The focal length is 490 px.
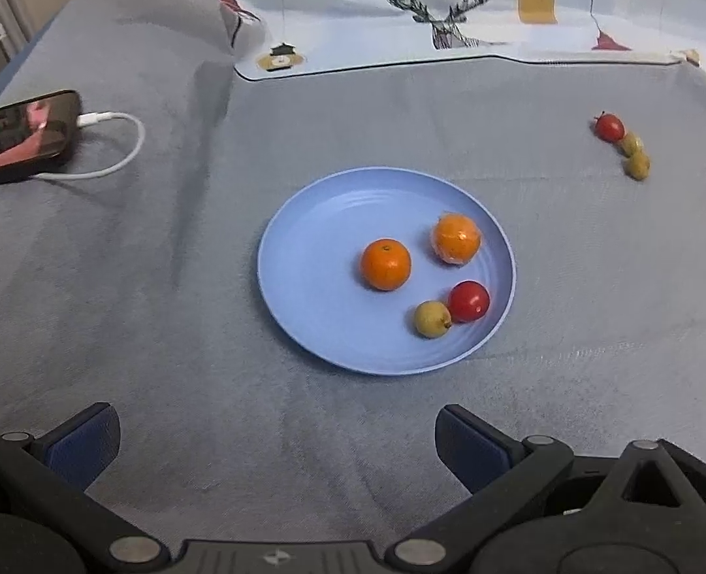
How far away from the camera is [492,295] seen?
358 mm

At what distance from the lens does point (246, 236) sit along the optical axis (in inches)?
15.75

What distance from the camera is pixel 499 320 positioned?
33.4cm

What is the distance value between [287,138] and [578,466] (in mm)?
453

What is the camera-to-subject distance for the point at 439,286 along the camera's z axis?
371 mm

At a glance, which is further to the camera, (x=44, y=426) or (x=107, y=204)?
(x=107, y=204)

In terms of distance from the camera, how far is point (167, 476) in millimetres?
251

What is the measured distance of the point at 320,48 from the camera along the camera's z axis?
1.956 feet

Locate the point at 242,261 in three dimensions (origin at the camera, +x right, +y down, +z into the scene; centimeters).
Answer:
(-8.8, -2.0, 38.3)

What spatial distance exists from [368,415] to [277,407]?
6.2 cm

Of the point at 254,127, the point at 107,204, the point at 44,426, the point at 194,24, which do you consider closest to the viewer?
the point at 44,426

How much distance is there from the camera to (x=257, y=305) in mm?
361

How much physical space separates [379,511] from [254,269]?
0.679 feet

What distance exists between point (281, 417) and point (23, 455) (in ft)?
0.813

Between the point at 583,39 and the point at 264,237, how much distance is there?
56.6 centimetres

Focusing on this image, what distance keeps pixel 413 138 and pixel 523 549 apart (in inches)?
18.34

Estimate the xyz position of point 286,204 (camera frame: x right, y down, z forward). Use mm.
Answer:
(-54, -67, 392)

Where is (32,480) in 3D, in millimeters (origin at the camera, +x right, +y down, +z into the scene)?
(-55, 35, 68)

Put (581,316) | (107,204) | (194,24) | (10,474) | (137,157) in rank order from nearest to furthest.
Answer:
(10,474)
(107,204)
(137,157)
(581,316)
(194,24)

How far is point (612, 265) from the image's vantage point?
1.272 ft

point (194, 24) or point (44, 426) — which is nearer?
point (44, 426)

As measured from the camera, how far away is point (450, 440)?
13.2cm

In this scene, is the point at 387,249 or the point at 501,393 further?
the point at 387,249
